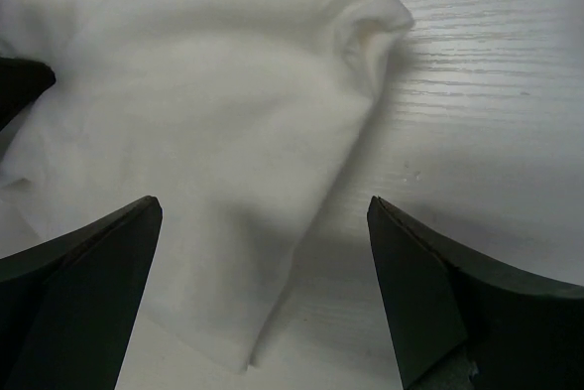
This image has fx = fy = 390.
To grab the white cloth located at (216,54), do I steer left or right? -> From the hand's current position, the white cloth located at (216,54) is to the left.
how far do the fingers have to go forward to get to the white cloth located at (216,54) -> The white cloth located at (216,54) lies ahead of the gripper tips, along the gripper axis, by 101 millimetres.
